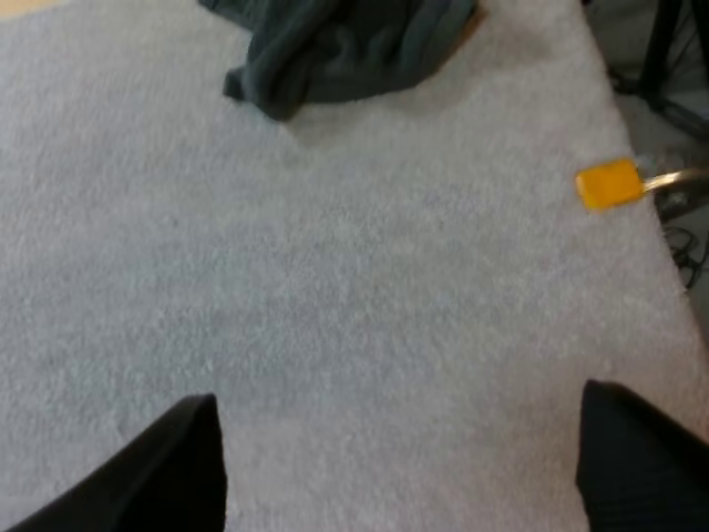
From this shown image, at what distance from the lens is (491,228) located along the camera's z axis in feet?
1.347

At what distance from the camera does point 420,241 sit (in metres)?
0.415

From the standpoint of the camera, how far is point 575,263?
0.394 m

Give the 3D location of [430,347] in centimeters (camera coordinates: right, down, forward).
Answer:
(3.9, 4.1, 38.8)

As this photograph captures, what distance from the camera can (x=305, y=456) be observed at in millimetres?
375

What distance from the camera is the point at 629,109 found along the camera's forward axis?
1204 millimetres

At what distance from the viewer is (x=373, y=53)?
0.443 metres

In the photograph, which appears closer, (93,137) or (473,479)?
(473,479)

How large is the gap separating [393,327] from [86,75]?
0.316m

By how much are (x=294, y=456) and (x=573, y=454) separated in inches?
5.88

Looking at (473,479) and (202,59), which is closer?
(473,479)

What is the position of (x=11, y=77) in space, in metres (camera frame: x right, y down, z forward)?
(-0.275, -0.156, 0.532)

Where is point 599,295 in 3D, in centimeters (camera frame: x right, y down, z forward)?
(13.4, 1.1, 38.4)

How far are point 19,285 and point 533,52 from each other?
375 millimetres

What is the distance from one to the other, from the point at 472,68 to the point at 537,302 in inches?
6.74

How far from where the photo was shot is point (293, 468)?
373mm

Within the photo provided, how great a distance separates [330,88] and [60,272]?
217mm

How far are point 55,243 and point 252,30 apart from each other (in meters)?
0.205

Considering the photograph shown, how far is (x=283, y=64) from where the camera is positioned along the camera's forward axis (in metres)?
0.441

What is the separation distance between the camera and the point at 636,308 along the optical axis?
378 mm
